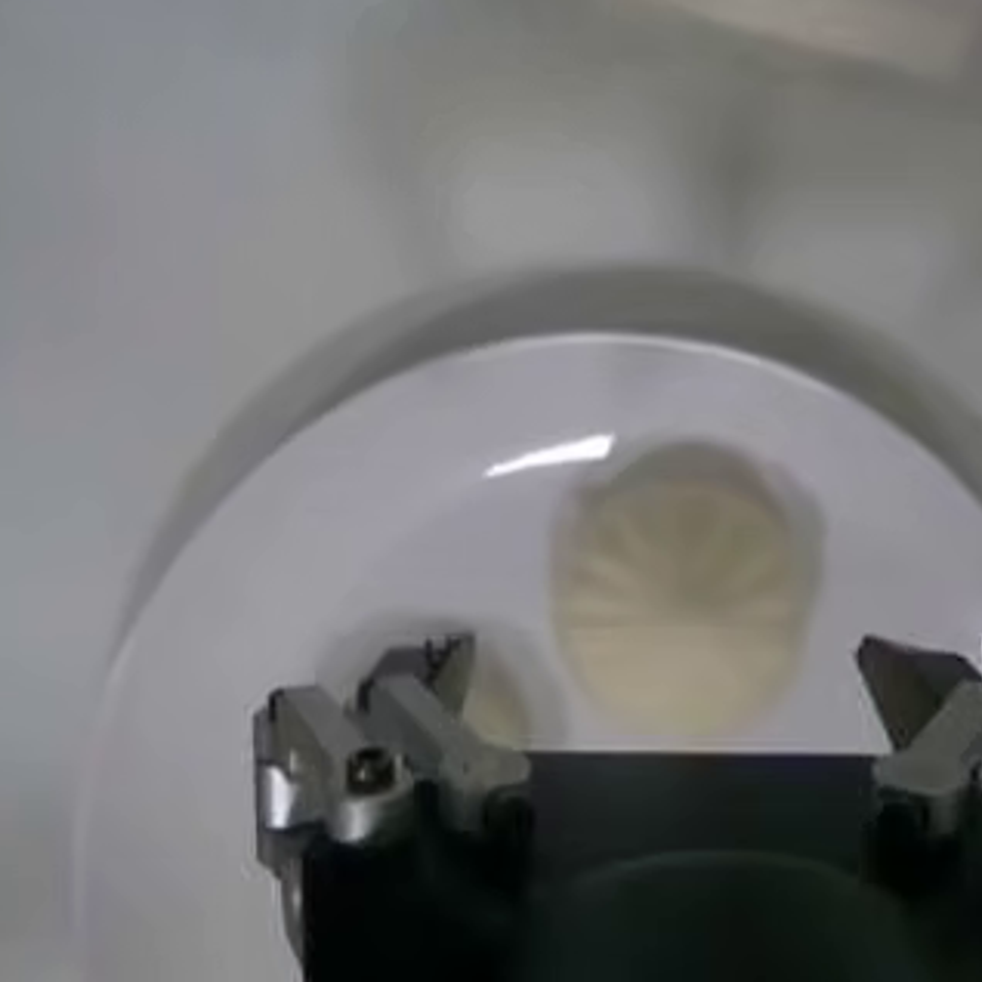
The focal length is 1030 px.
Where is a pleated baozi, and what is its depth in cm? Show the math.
Pixel: (684, 585)
Opposite edges: (684, 443), (684, 733)
Apparent size = 733 - 443 = 290 px
True size ≈ 9.6 cm
Depth = focal length * true size / apparent size = 1030 * 9.6 / 290 = 34.1 cm
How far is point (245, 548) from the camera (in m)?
0.308
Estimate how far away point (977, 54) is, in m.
0.355
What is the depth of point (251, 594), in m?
0.312
